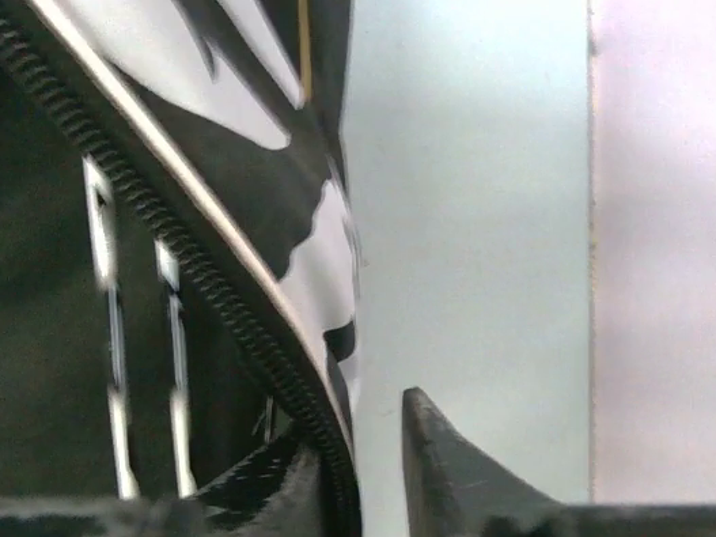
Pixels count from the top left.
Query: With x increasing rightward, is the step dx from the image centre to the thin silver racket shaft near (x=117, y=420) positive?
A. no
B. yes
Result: A
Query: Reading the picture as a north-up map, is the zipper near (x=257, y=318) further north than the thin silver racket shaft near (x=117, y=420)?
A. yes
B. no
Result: A
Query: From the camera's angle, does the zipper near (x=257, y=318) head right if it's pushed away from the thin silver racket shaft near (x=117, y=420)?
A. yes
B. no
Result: A
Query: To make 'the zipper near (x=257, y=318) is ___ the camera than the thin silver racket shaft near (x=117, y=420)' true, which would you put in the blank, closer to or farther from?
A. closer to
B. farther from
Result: A
